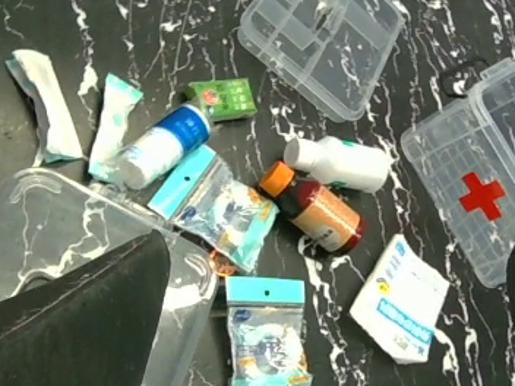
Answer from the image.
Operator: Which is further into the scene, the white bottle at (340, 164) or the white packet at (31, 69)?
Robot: the white bottle
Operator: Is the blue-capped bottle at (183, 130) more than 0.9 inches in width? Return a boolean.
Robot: true
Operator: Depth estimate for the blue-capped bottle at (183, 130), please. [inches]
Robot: approx. 17.8 inches
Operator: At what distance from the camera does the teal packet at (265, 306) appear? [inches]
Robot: approx. 18.3 inches
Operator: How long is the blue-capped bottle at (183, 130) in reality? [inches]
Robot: approx. 3.5 inches
